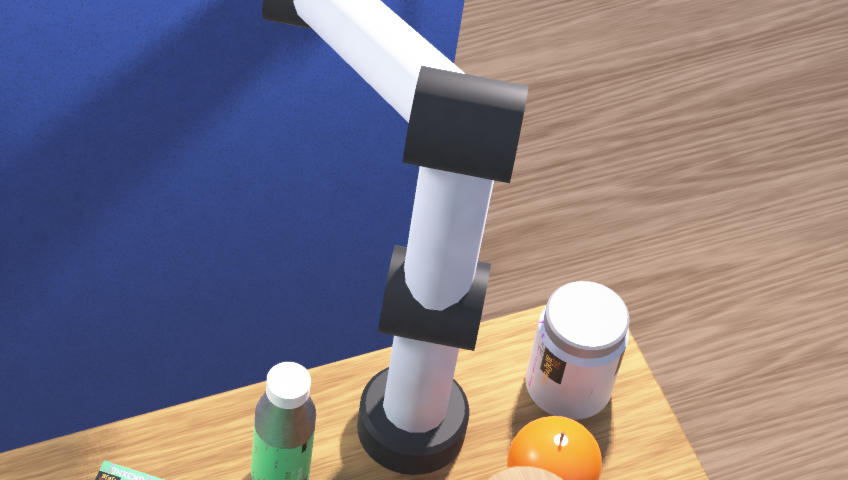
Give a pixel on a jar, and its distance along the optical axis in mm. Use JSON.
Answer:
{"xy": [578, 350], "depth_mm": 1563}

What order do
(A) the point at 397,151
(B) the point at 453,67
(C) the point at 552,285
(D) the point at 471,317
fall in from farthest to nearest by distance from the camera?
(C) the point at 552,285 → (A) the point at 397,151 → (D) the point at 471,317 → (B) the point at 453,67

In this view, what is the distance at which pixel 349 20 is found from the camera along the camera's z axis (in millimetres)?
1467

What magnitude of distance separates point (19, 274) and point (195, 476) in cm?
45.8

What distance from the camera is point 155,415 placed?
5.254 feet

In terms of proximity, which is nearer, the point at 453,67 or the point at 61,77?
the point at 453,67

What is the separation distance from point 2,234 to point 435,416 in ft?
1.732

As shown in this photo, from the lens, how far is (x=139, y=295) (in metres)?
2.057

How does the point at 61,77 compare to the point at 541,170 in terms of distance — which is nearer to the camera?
the point at 61,77

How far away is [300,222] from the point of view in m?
2.063

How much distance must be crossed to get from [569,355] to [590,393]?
46 mm

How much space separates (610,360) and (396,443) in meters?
0.168

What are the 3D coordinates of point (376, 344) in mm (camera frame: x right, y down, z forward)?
(-51, 111, 2292)

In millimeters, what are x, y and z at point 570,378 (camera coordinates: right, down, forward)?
(108, 102, 1587)

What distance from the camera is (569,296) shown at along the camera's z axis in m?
1.585

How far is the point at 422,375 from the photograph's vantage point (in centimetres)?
151.4

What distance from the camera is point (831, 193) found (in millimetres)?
2594

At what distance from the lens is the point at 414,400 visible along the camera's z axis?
5.054ft
